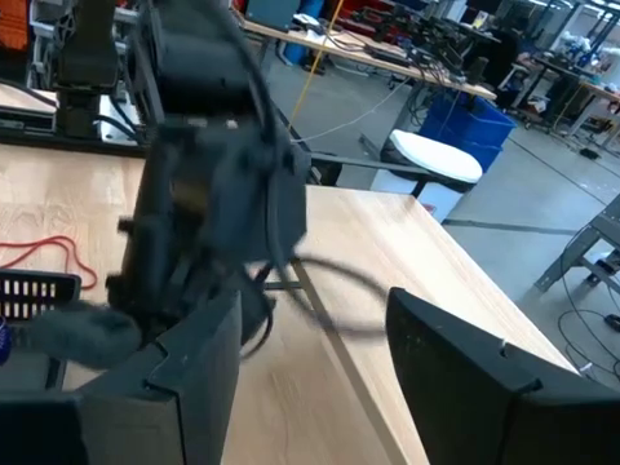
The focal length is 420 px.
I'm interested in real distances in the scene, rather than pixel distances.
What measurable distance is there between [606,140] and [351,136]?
360.5 centimetres

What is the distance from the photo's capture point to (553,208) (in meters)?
3.653

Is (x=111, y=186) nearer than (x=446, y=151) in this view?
Yes

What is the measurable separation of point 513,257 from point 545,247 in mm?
473

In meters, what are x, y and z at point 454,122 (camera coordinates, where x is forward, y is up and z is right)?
(2.996, 0.765, 0.987)

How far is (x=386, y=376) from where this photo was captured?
261mm

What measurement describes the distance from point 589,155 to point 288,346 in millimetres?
6005

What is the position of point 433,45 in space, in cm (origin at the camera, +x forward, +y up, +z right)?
(271.1, 117.7, 76.9)

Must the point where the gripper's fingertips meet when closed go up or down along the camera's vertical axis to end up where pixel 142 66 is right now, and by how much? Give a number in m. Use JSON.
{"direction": "up", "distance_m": 0.115}

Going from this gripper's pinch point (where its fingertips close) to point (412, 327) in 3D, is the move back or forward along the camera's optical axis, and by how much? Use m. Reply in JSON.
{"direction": "back", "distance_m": 0.018}

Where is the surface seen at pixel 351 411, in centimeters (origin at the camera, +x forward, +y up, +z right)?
(40.9, -17.3, 4.0)

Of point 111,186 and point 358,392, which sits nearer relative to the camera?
point 358,392

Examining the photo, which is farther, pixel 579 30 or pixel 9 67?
pixel 579 30

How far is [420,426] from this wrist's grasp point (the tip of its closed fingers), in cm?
3.7

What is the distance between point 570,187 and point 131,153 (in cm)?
462.8

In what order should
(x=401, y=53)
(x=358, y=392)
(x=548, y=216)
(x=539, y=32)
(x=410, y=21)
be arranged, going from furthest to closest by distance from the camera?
(x=539, y=32) > (x=548, y=216) > (x=410, y=21) > (x=401, y=53) > (x=358, y=392)

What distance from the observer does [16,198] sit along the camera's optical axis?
0.453m

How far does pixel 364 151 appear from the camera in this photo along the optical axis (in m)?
3.137

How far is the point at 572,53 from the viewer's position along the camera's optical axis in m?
4.780

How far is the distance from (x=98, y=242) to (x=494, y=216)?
3071mm

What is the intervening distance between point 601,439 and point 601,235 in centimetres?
284.5

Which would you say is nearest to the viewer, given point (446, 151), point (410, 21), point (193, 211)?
point (193, 211)

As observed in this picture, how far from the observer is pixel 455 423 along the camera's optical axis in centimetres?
7.6

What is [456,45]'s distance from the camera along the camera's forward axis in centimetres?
277.7

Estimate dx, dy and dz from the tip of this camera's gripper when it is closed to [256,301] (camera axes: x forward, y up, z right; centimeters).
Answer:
(16.2, -2.6, -3.6)

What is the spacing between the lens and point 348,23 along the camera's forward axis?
108.52 inches

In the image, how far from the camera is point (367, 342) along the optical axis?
0.278m
